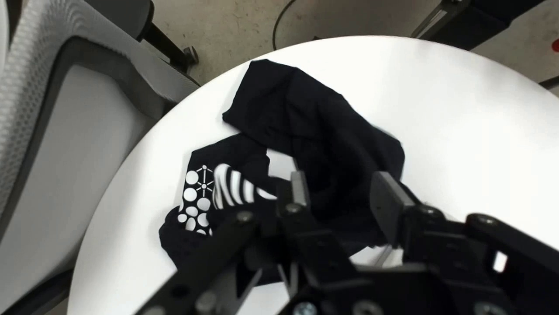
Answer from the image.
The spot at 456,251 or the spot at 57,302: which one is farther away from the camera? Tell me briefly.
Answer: It's the spot at 57,302.
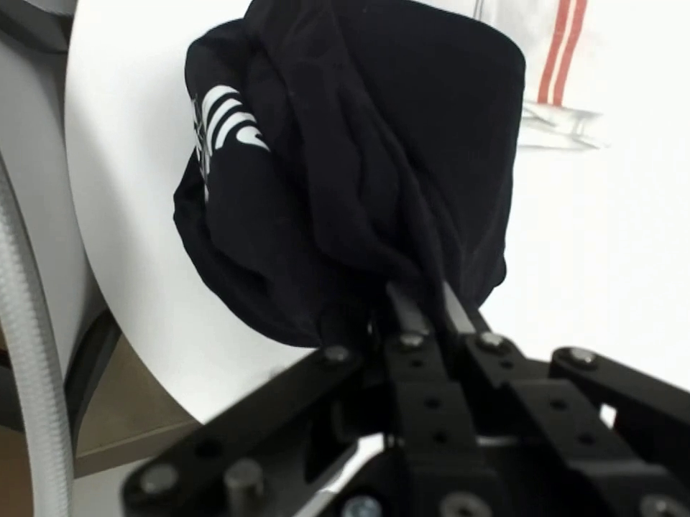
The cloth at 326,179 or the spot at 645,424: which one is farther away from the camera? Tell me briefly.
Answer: It's the cloth at 326,179.
